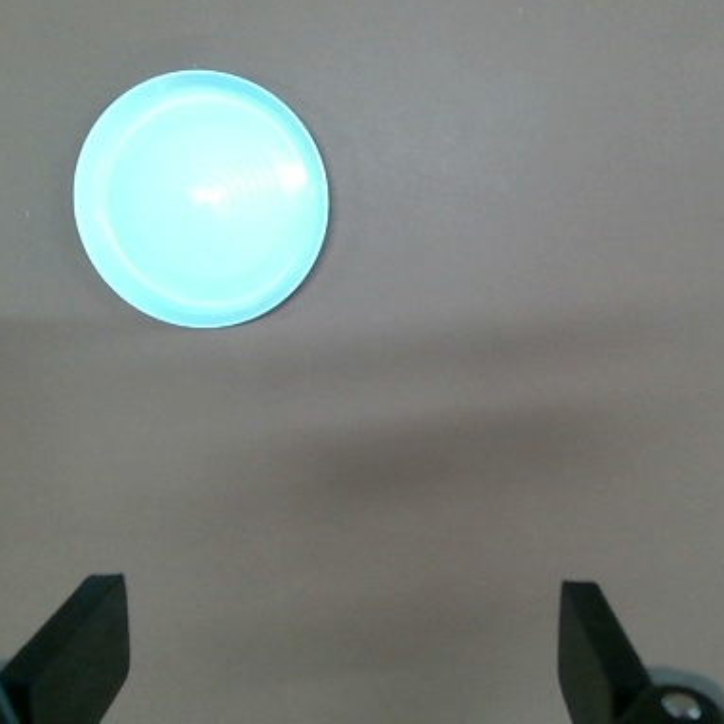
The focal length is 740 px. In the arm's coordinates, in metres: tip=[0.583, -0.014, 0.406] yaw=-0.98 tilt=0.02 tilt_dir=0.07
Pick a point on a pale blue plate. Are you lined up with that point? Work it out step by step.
Pale blue plate: pixel (201, 202)
Spot straight below the gripper: (375, 355)
Offset right in the image ~ -0.128 m
Offset up in the image ~ 0.117 m
Image right, in the arm's axes = (cos(yaw), sin(yaw)) = (cos(-0.98), sin(-0.98)) = (0.557, -0.830)
Image up, in the arm's axes = (-sin(yaw), cos(yaw)) = (0.830, 0.557)
Move = offset right * image right + offset up * image up = -0.128 * (0.557, -0.830) + 0.117 * (0.830, 0.557) = (0.026, 0.171) m
Goal = tip + move = (0.583, -0.014) + (0.026, 0.171) = (0.609, 0.157) m
Distance to move = sqrt(0.026**2 + 0.171**2) = 0.173 m
Lined up (within 0.02 m)? 0.173 >= 0.02, so no
